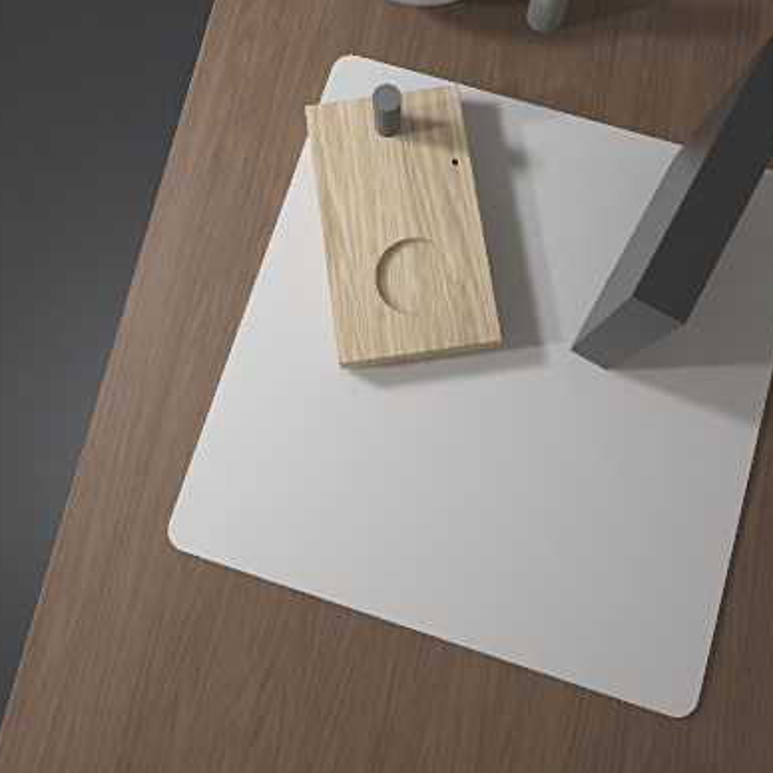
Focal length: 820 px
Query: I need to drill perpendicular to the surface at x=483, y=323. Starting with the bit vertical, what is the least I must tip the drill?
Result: 0°
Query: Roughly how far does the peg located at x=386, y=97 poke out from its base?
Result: 3.5 cm
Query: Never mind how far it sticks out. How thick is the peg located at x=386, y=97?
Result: 1.6 cm
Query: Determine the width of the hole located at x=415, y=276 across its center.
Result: 4.6 cm
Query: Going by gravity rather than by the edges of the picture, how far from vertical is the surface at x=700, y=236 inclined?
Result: 90°
